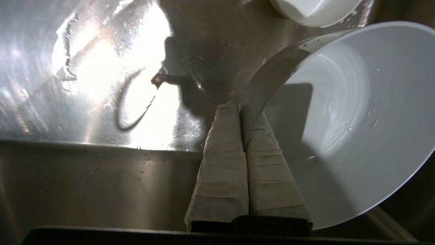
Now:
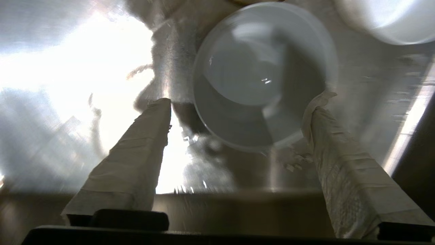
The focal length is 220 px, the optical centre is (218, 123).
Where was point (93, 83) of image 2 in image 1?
[68, 54]
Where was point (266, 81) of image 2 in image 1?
moved
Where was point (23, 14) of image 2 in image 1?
out of view
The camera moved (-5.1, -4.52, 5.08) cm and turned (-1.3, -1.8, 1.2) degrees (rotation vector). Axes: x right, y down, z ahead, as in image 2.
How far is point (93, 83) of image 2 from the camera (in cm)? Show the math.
Match in image 1: (68, 54)
Lens distortion: small
With the camera's turn undone = (68, 54) rotated by (1.3, 1.8, -1.2) degrees = (75, 53)
Disparity in y = 53 - 83 = -30 px
Pixels from centre = 53 - 123 = -70 px
Depth = (focal length · move down - pixels from centre · move ahead) / disparity = (220 · (-4.52) - (-70) · 5.08) / (-30) = (-994.4 - (-355.6)) / (-30) = -638.8 / (-30) = 21.3 cm
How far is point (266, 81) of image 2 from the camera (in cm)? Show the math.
Match in image 1: it moved, so can't triangulate
Estimated depth ≈ 23.5 cm
